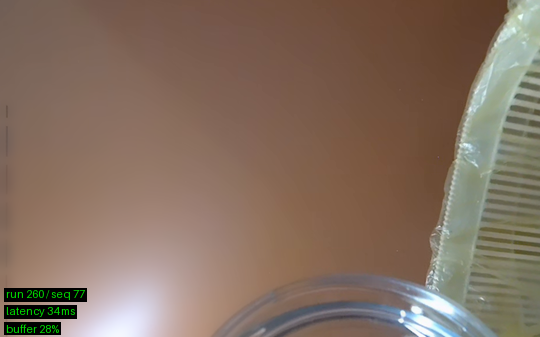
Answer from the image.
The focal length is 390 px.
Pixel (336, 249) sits 57.3 centimetres from the camera.
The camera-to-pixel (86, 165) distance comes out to 58.2 centimetres.
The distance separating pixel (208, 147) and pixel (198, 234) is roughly 11.4 centimetres.
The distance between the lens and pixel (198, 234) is 58.0 centimetres.
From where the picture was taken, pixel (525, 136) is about 19.3 centimetres away.
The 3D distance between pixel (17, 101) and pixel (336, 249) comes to 44.5 centimetres.
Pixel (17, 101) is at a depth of 58.2 centimetres.
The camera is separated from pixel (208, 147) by 57.6 centimetres.
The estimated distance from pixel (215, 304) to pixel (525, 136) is 48.9 centimetres.
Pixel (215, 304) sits 58.2 centimetres from the camera.
